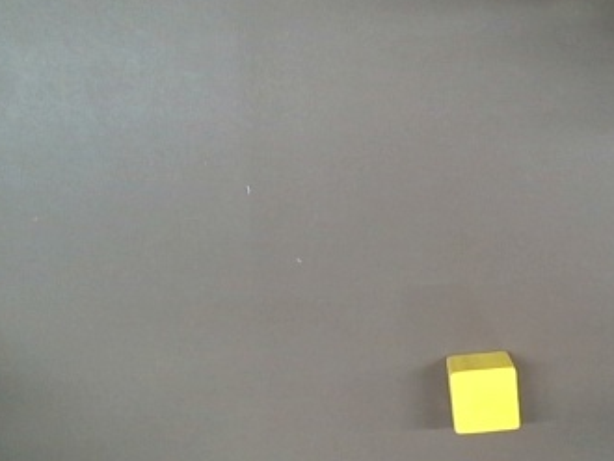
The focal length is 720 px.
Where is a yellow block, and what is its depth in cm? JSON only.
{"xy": [486, 404], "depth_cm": 54.2}
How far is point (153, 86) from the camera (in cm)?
55.5
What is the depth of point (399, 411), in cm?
59.5
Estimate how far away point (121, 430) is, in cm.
60.4
